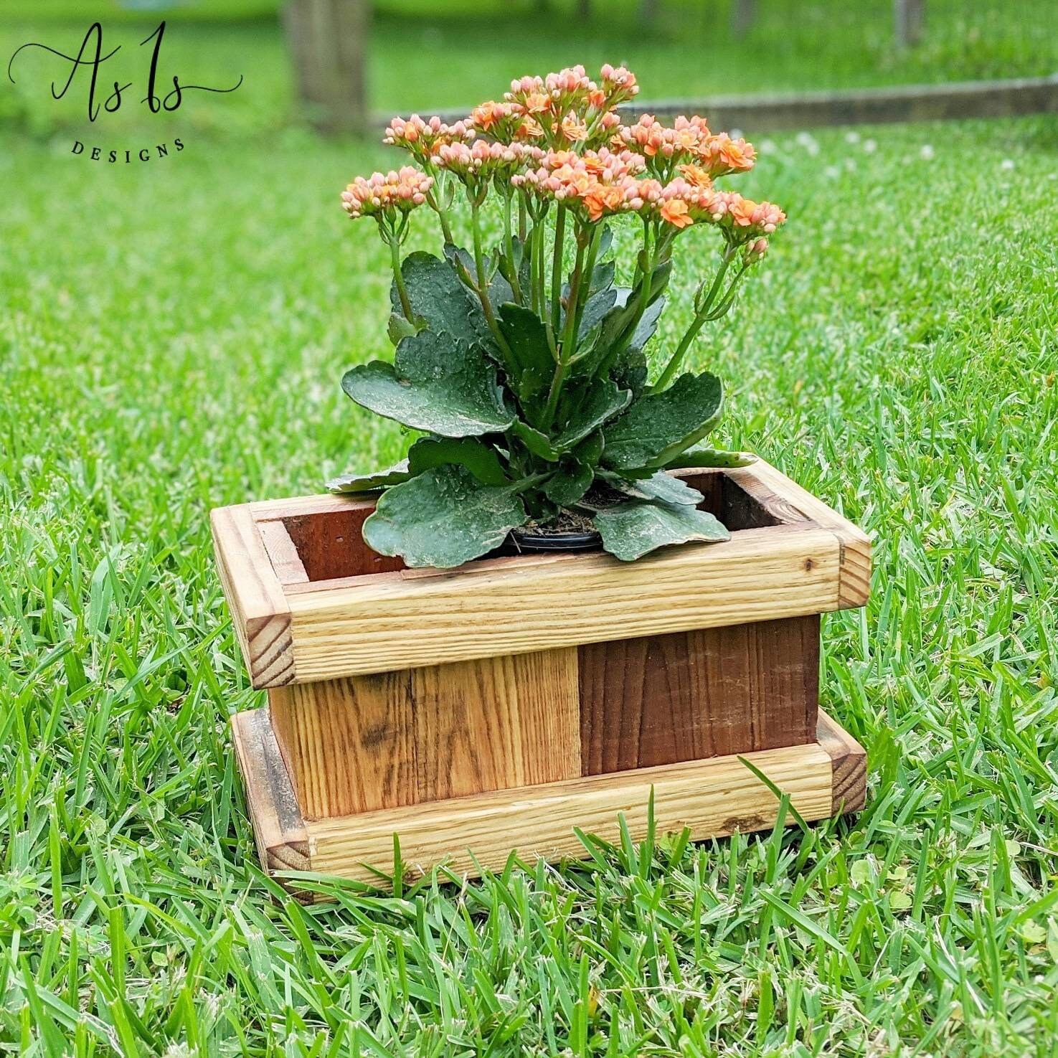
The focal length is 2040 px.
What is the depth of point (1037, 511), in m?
1.254
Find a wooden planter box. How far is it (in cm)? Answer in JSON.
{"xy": [534, 683], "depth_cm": 101.9}
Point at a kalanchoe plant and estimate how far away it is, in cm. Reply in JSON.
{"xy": [550, 324], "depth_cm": 103.2}
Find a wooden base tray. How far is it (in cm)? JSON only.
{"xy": [539, 810], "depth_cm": 103.1}
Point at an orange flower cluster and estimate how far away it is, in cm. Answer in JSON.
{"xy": [577, 157], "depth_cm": 96.8}
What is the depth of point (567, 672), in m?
1.021
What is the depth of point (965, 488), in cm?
129.9
